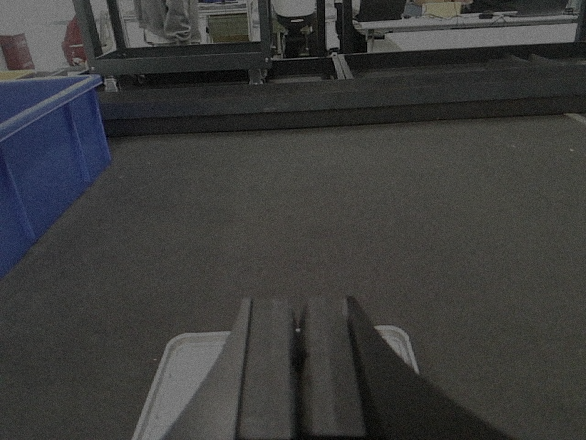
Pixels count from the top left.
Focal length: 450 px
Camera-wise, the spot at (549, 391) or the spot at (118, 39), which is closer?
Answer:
the spot at (549, 391)
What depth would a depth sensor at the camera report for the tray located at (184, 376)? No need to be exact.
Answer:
41 cm
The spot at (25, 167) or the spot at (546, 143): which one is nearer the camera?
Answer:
the spot at (25, 167)
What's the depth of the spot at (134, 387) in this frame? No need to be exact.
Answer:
40 cm
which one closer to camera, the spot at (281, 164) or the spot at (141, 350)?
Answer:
the spot at (141, 350)
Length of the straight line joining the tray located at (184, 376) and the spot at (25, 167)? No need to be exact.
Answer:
39 cm
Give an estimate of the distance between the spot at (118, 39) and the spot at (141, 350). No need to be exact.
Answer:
176 cm
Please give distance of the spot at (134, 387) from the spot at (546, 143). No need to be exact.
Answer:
80 cm
